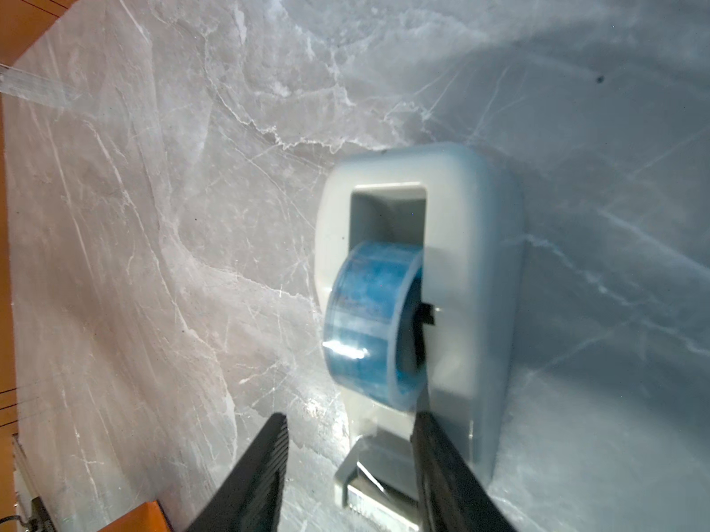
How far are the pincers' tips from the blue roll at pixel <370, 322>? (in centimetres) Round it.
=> I'd put it at 4 cm.
